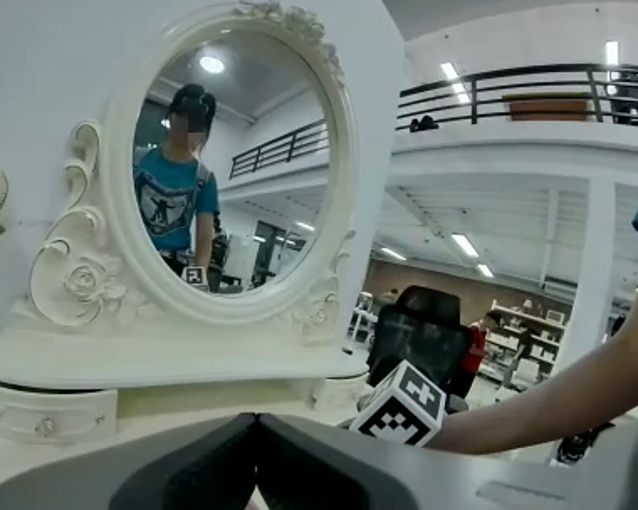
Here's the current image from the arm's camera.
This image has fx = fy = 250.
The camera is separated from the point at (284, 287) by 549mm.
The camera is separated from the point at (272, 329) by 541mm.
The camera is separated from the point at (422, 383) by 255mm.
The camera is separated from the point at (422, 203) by 3948mm.
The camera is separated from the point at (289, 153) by 568mm.
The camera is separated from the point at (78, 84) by 247mm.
